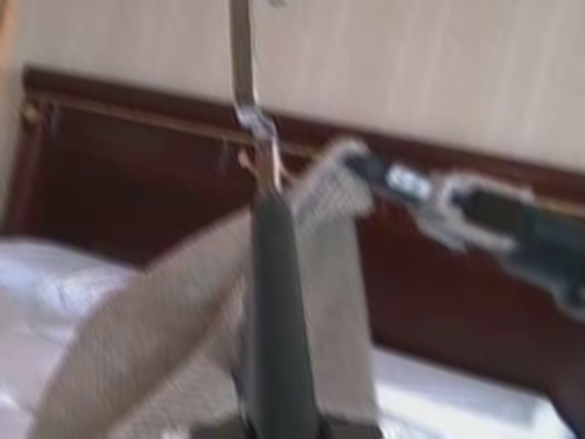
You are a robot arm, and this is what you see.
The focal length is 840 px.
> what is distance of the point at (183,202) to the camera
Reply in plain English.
The camera is 2.39 m from the point at (183,202).
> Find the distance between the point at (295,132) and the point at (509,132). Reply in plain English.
I'd say 0.55 m.
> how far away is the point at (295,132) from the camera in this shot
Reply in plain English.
The camera is 2.25 m from the point at (295,132).
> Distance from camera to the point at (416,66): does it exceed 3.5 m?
No
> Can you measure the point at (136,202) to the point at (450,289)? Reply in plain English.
About 0.95 m apart.
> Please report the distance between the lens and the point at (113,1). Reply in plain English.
2.56 m, roughly.
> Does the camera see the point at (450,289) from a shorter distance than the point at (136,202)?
Yes
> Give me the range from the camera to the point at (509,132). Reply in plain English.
The depth is 2.09 m.
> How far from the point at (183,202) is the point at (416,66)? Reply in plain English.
0.74 m
